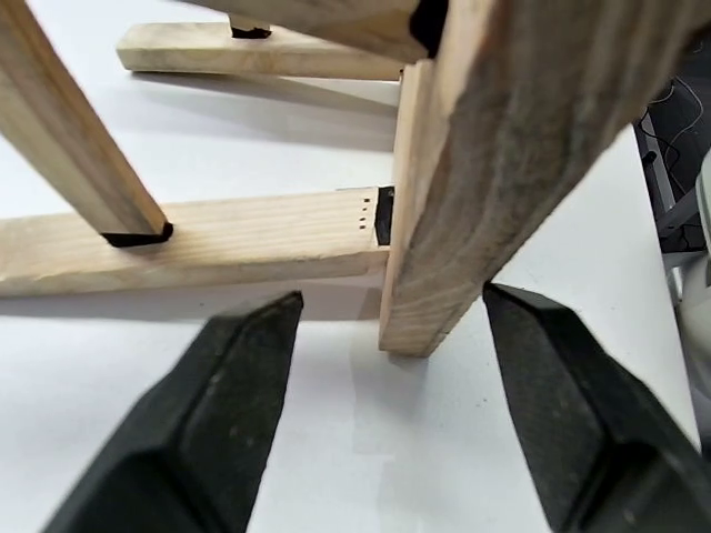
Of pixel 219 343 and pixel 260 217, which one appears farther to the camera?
pixel 260 217

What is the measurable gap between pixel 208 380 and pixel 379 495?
0.305 ft

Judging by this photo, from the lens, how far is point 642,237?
180 millimetres

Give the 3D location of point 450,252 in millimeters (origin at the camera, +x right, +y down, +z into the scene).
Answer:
(19, -7, 77)

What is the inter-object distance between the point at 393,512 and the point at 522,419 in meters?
0.072

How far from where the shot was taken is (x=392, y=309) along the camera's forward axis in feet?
0.346

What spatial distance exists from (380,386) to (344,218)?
7.2 cm

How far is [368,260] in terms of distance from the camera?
0.135 m

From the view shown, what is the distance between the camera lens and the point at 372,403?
13.6 centimetres

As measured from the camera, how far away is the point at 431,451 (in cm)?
12.8

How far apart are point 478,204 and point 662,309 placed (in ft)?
0.509

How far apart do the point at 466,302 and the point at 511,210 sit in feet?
0.131

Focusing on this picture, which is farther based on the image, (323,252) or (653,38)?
(323,252)

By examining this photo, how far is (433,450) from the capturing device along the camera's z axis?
128 mm

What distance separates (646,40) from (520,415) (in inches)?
2.76

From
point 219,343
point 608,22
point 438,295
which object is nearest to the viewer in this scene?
point 608,22

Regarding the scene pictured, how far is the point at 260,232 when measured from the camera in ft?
0.471

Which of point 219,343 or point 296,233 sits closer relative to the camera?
point 219,343

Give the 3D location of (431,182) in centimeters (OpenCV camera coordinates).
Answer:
(1.2, -1.8, 6.1)

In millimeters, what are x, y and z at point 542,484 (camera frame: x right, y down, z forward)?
(35, 40, 68)

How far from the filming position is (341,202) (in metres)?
0.145

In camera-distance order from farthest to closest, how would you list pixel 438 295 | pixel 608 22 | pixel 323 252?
pixel 323 252 > pixel 438 295 > pixel 608 22

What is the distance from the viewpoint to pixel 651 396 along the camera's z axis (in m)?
0.056
